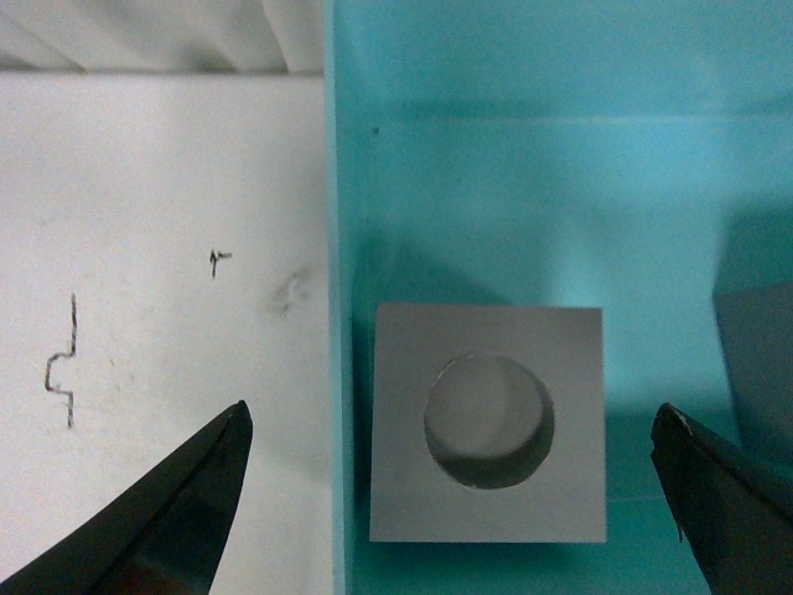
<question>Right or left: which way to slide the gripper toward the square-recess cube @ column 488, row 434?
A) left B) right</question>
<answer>B</answer>
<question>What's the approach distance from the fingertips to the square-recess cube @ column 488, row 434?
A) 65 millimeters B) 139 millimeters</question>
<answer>A</answer>
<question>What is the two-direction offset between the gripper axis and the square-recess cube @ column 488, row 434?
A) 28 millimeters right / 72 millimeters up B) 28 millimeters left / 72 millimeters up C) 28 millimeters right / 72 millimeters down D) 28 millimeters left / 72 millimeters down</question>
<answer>C</answer>
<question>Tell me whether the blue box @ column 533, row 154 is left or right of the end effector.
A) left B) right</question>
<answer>B</answer>
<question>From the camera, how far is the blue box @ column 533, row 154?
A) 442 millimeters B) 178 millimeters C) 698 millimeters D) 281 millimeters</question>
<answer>D</answer>
